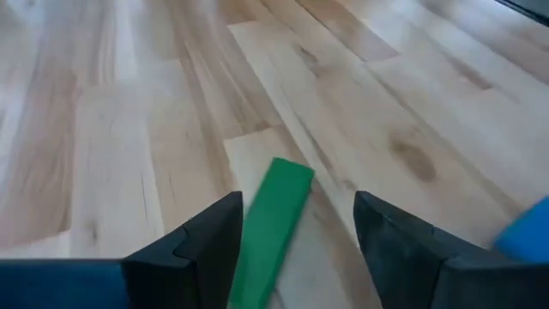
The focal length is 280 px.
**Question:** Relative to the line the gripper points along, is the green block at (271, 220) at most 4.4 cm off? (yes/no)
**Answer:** yes

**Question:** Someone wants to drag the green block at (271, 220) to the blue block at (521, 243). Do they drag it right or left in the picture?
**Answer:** right

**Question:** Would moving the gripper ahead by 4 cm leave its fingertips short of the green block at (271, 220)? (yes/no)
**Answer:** no

